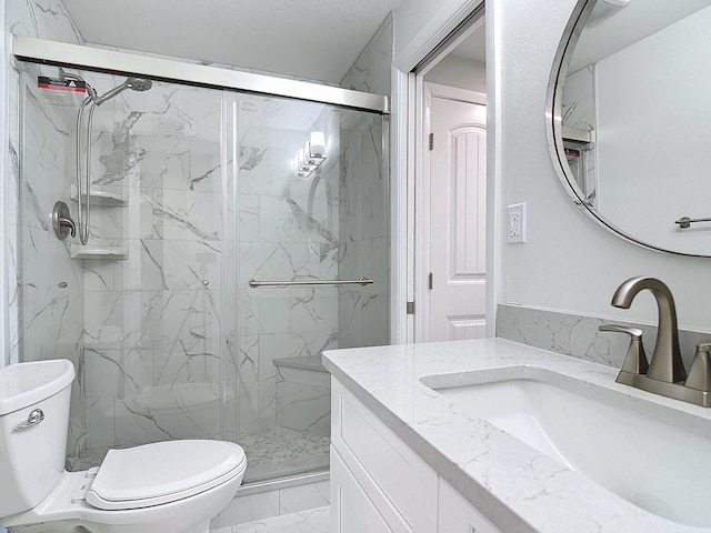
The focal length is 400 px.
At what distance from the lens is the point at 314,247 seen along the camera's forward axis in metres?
2.11

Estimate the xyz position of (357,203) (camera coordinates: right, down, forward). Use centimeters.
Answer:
(1, -34, 217)

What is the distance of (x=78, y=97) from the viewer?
1.69 m

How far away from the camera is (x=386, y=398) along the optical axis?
643mm

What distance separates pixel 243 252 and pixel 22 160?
3.00 ft

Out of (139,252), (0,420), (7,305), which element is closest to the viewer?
(0,420)

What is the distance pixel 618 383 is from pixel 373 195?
1596mm

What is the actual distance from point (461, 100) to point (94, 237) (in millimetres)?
1948

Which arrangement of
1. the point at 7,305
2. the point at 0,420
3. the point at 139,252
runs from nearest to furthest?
the point at 0,420 < the point at 7,305 < the point at 139,252

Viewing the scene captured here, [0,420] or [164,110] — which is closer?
[0,420]

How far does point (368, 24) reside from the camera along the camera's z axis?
209cm

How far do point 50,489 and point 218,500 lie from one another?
1.62 feet

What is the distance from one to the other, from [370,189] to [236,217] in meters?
0.72

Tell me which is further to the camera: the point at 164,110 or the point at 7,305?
the point at 164,110

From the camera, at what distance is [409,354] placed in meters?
0.93

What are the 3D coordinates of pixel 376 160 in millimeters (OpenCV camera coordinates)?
(110, -567, 2121)

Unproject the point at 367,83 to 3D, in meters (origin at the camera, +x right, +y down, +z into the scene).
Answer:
(0.07, -1.07, 2.33)

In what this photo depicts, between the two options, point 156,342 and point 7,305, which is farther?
point 156,342

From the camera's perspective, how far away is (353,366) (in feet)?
2.72

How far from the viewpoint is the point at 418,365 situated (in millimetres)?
830

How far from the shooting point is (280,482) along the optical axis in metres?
1.83

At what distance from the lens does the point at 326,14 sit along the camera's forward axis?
199 centimetres

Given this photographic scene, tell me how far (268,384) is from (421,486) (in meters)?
1.60
